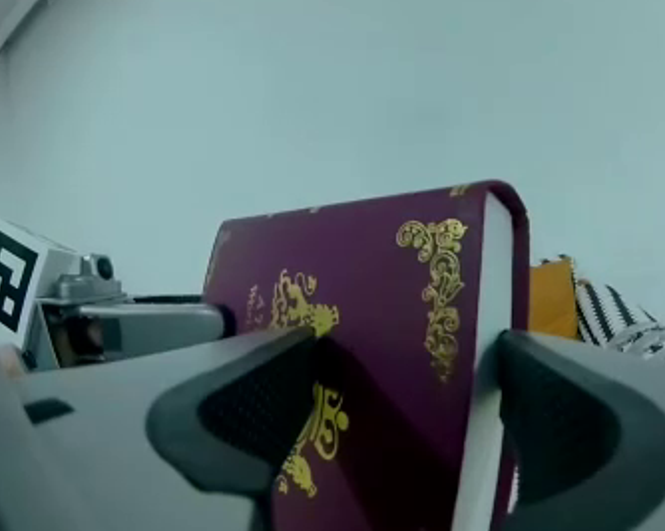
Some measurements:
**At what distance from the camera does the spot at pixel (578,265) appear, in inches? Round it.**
35 inches

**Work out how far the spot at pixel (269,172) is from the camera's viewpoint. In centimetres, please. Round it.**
107 centimetres

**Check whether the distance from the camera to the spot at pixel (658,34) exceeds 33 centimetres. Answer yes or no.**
yes

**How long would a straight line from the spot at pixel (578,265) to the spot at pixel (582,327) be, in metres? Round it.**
0.27 metres

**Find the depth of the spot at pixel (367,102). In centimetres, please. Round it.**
89 centimetres

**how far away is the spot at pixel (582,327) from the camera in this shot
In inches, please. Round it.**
29 inches

